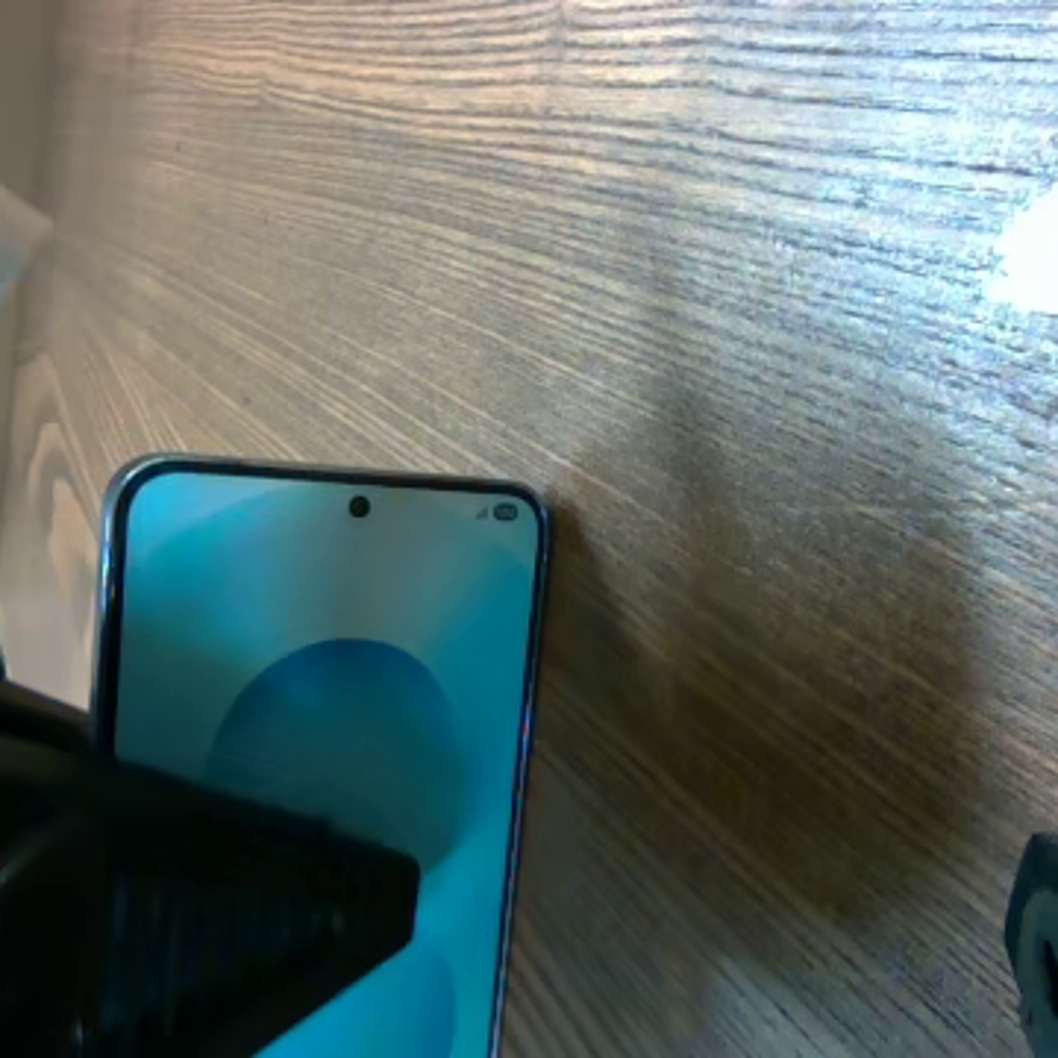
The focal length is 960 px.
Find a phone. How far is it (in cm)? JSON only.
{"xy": [318, 592], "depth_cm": 14.1}
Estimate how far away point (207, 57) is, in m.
0.34
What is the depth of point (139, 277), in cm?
41.0
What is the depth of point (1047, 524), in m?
0.10
